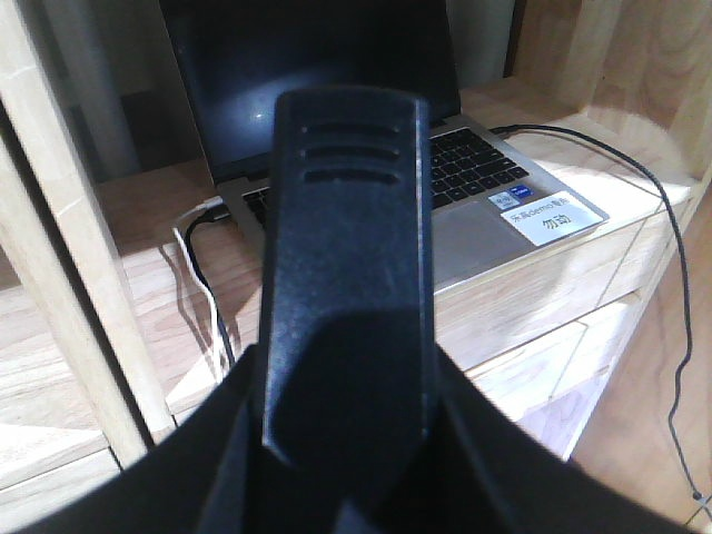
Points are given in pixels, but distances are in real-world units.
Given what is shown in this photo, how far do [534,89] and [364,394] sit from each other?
725 mm

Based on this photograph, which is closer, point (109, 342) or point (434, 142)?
point (109, 342)

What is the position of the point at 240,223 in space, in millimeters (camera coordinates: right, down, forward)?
(-96, -19, 509)

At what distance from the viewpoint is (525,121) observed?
67.0cm

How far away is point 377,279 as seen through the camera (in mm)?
98

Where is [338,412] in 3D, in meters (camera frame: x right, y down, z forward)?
(-0.001, 0.028, 0.092)

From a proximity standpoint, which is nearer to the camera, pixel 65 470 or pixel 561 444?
pixel 65 470

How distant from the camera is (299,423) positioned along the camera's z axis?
92 millimetres

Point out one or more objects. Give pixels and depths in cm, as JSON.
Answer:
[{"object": "stapler", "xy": [346, 277], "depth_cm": 9.8}]

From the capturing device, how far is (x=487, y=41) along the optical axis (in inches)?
32.83

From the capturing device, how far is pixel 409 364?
95mm

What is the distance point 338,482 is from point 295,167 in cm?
5.6

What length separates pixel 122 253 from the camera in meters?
0.498

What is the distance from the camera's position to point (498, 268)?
469 millimetres

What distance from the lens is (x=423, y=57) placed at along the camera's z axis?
2.036 feet

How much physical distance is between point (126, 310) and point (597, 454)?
917mm

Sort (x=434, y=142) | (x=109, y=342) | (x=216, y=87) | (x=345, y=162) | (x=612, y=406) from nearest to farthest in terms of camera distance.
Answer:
(x=345, y=162), (x=109, y=342), (x=216, y=87), (x=434, y=142), (x=612, y=406)

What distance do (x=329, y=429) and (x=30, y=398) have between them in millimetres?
365
